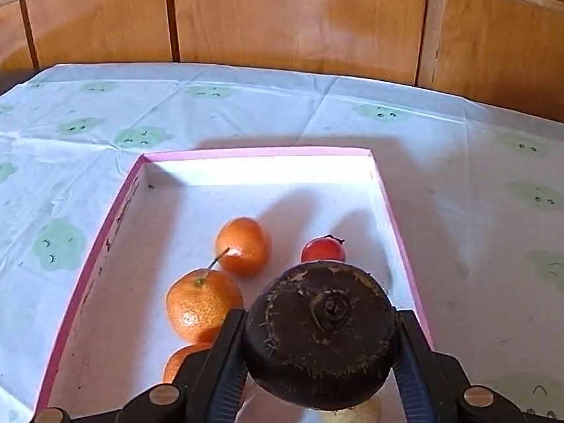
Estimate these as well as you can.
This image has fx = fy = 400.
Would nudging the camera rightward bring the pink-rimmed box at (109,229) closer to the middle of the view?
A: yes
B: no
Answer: B
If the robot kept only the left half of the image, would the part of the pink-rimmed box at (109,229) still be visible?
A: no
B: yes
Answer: B
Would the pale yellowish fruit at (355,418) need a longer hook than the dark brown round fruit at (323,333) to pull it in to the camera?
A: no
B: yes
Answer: B
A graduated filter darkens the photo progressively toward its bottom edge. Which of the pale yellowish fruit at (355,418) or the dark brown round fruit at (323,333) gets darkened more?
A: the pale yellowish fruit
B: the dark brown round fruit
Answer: A
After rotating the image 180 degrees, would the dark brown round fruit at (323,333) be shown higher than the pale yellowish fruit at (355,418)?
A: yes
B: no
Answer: B
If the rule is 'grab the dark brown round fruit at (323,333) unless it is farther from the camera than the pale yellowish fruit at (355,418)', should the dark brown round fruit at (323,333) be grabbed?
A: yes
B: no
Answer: A
